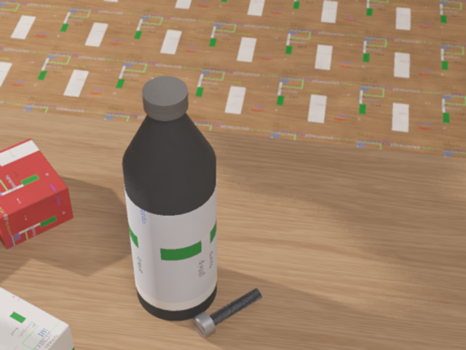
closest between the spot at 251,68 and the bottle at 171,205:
bottle at 171,205
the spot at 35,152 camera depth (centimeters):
78
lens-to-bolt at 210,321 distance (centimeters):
69
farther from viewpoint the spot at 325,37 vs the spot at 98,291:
spot at 325,37
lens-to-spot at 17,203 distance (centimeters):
74
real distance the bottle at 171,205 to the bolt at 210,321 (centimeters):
12
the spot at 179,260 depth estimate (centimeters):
66
